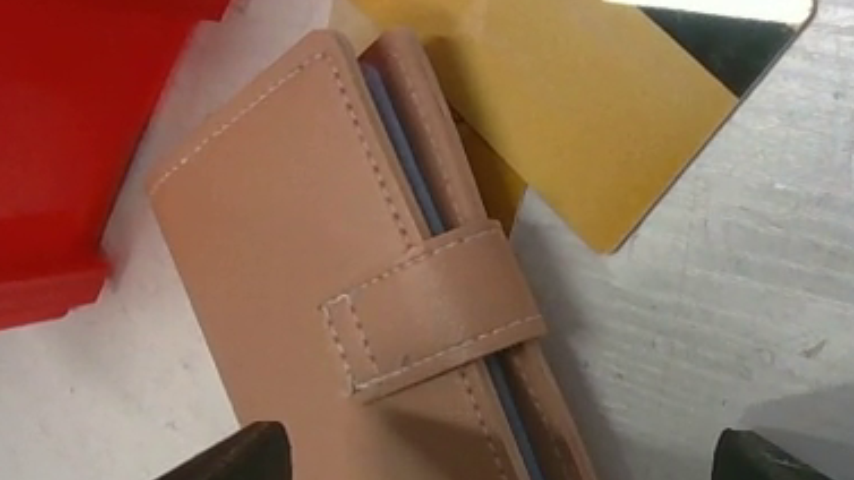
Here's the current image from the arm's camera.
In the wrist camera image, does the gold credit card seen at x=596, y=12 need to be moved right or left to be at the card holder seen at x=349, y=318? left
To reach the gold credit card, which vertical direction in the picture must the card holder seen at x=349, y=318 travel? up
